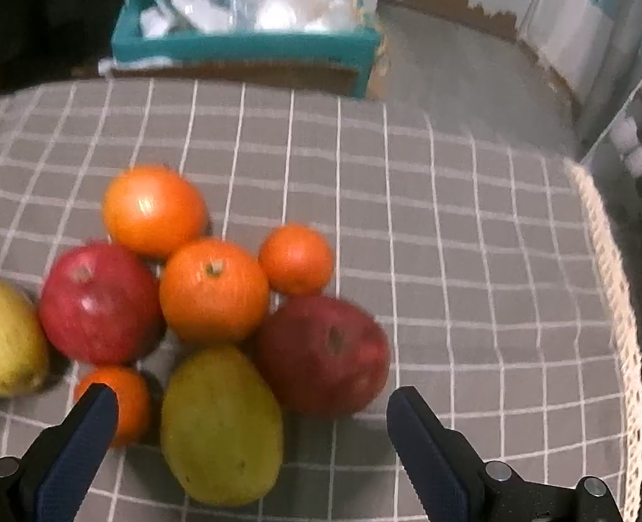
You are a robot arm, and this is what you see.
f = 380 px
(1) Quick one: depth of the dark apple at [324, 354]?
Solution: The scene depth at the dark apple at [324, 354] is 0.176m.
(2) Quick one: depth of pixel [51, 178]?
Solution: The scene depth at pixel [51, 178] is 0.243m.
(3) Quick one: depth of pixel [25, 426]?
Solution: The scene depth at pixel [25, 426] is 0.162m.
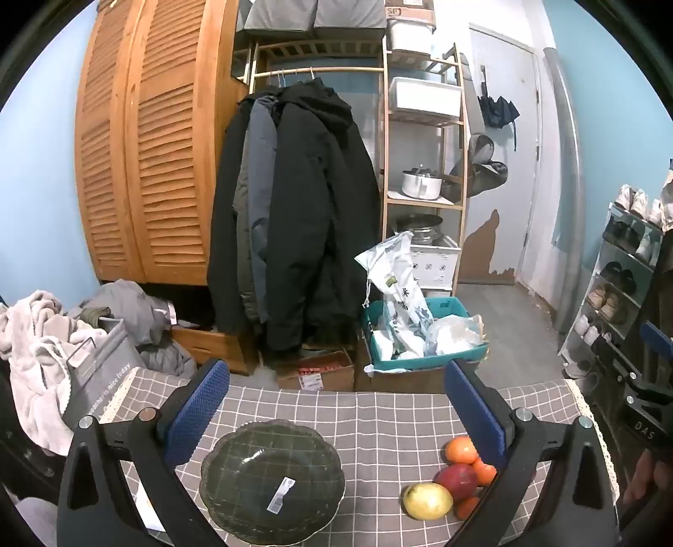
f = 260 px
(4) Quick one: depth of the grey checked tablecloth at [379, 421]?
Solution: The scene depth at the grey checked tablecloth at [379, 421] is 0.441m.
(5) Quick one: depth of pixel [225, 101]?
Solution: The scene depth at pixel [225, 101] is 0.575m.
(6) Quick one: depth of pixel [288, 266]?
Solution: The scene depth at pixel [288, 266] is 0.613m.
